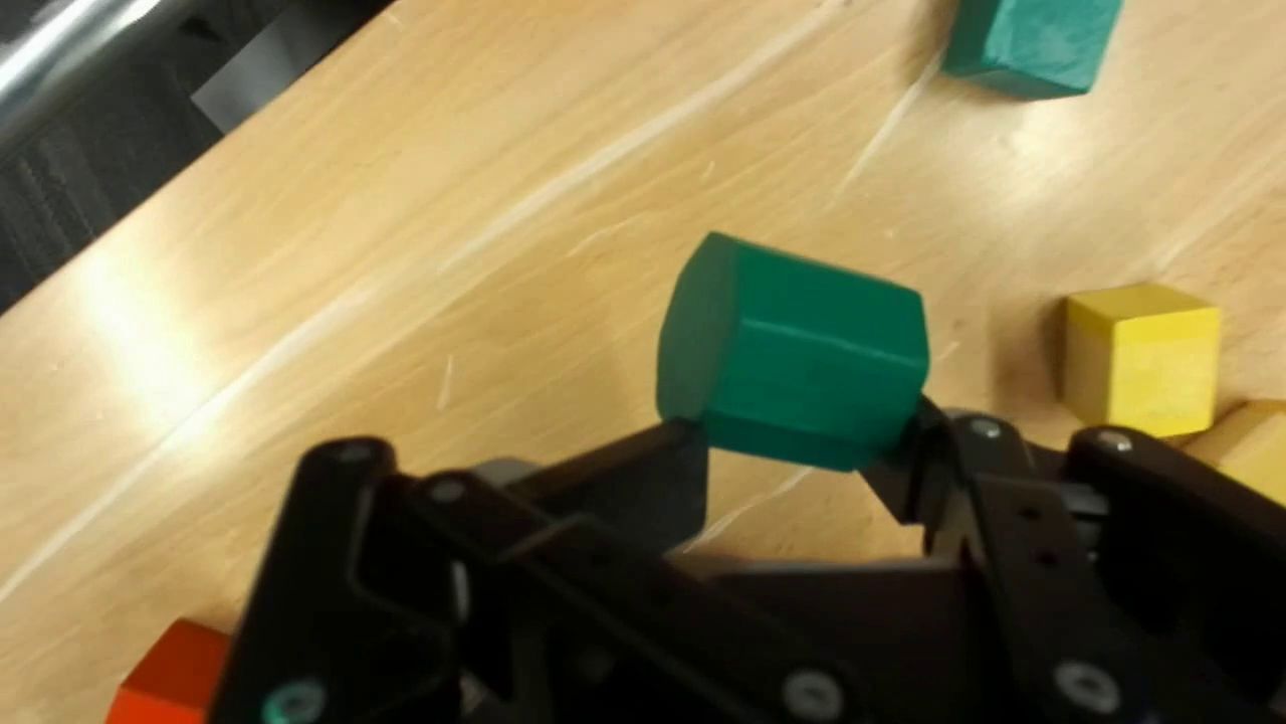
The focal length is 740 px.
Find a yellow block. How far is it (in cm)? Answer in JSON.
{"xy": [1140, 370], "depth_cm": 21.9}
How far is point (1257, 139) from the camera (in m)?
0.23
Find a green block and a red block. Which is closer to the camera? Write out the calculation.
Green block: pixel (792, 365), depth ≈ 13.3 cm
Red block: pixel (167, 690), depth ≈ 22.2 cm
Depths: 13.3 < 22.2
Answer: green block
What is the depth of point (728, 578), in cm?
8.7
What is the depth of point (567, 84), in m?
0.21
